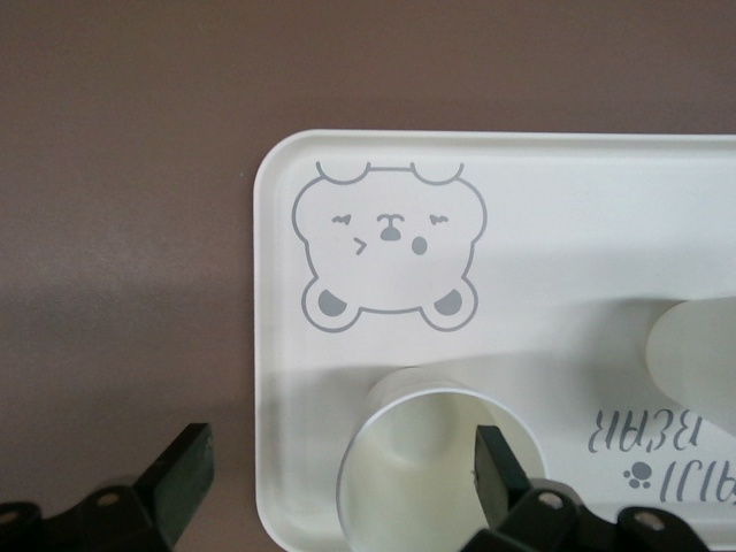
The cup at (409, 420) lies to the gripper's right.
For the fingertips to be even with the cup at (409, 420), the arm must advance 7.4 centimetres.
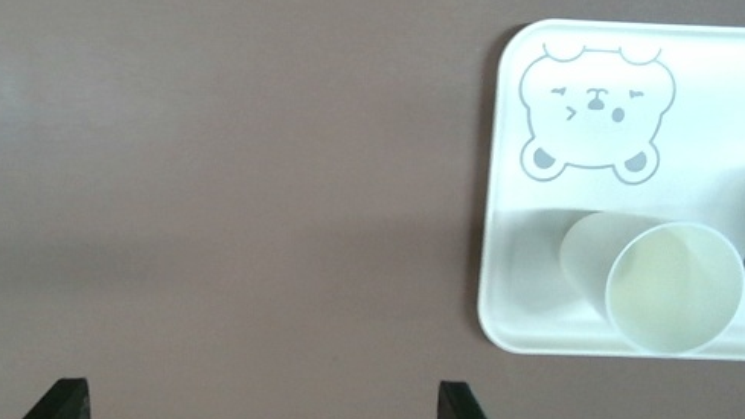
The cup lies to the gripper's right.
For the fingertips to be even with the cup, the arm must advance 20.3 centimetres.
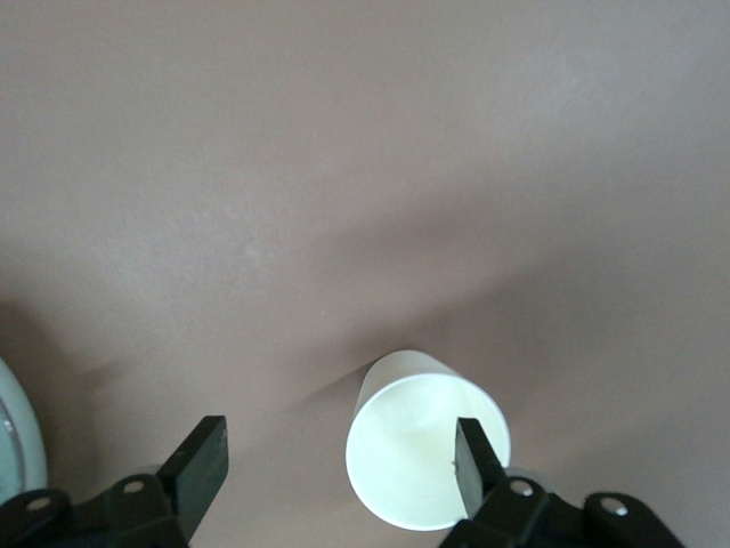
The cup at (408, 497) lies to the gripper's right.
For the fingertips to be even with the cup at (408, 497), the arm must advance 5.1 centimetres.
